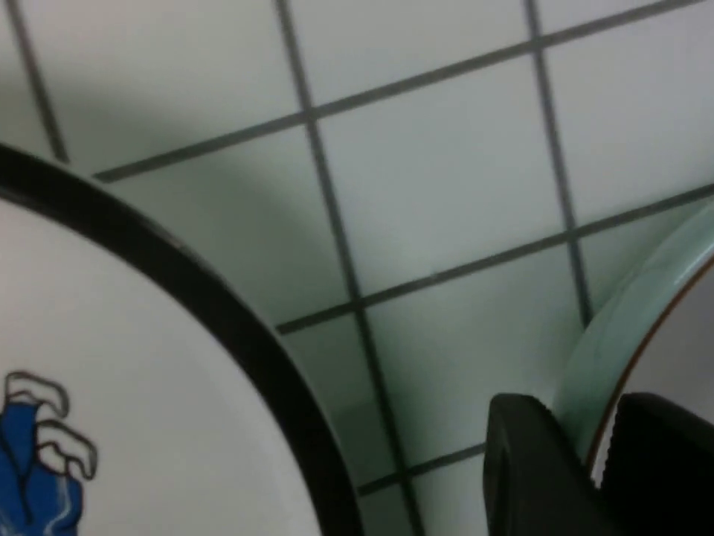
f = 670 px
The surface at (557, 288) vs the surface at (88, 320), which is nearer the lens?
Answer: Going with the surface at (88, 320).
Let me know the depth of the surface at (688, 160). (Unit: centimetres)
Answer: 14.3 centimetres.
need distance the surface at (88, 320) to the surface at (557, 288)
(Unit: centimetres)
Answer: Just about 9.2 centimetres.
